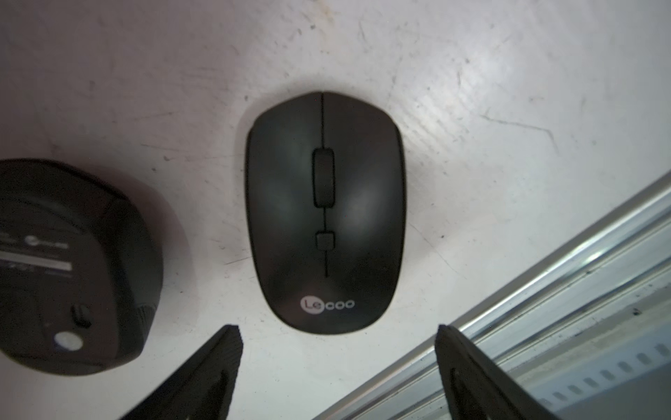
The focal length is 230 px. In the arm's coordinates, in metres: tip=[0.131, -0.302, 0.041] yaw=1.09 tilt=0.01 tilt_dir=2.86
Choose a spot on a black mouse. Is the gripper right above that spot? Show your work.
Black mouse: pixel (325, 168)
Where the gripper would land: (336, 335)
Gap right in the image: about -0.003 m
Gap up in the image: about 0.065 m
Image right, in the arm's axes = (cos(yaw), sin(yaw)) = (cos(1.09), sin(1.09)) = (0.462, 0.887)
Image up, in the arm's axes = (-sin(yaw), cos(yaw)) = (-0.887, 0.462)
Move = gap right * image right + gap up * image up = -0.003 * (0.462, 0.887) + 0.065 * (-0.887, 0.462) = (-0.059, 0.027) m
Target = tip + move = (0.131, -0.302) + (-0.059, 0.027) = (0.072, -0.275) m
Length of the move = sqrt((-0.059)^2 + 0.027^2) = 0.065 m
Lined up (within 0.02 m)? 0.065 >= 0.02, so no
